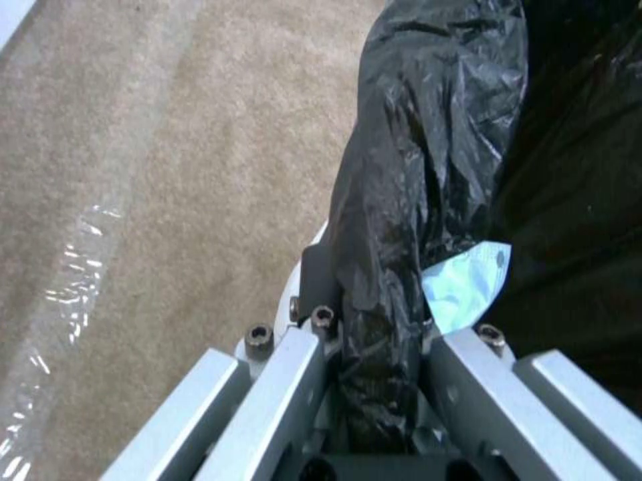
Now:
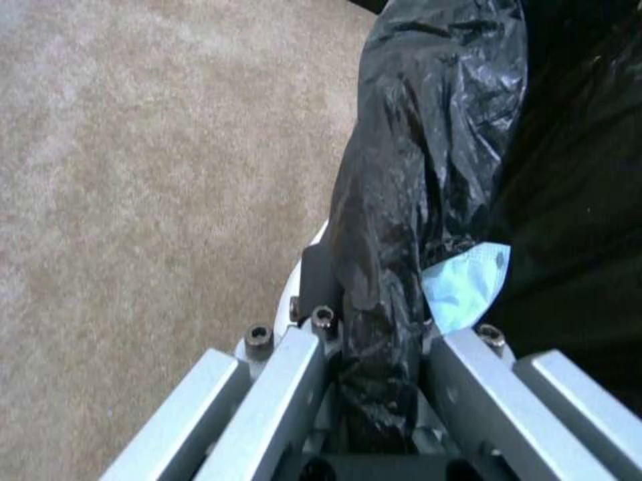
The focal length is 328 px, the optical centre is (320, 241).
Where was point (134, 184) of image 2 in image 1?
[305, 182]
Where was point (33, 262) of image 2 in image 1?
[252, 247]
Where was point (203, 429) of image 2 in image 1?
on the gripper
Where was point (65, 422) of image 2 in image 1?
hidden
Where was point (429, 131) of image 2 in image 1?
moved
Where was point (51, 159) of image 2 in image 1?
[242, 161]
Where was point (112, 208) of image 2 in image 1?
[294, 202]
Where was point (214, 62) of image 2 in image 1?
[338, 73]
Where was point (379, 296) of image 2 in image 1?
moved
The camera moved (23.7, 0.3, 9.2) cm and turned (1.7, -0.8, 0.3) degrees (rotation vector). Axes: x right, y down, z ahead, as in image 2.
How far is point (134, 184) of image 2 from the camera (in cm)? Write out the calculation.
Same point in image 1: (305, 182)
Lens distortion: small, but non-square pixels can throw off triangulation
Estimated depth ≈ 44.3 cm
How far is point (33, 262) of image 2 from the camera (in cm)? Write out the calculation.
Same point in image 1: (252, 247)
Lens distortion: small
Corrected for the turn = (252, 247) rotated by (-1.7, 0.8, -0.3) degrees = (257, 257)
Shift in x = 257 - 33 = 224 px
Pixels from centre = 257 - 320 = -63 px
Depth = (focal length * move right - pixels from centre * move ahead) / shift = (328 * 23.7 - (-63) * 9.2) / 224 = (7773.6 - (-579.6)) / 224 = 8353.2 / 224 = 37.3 cm
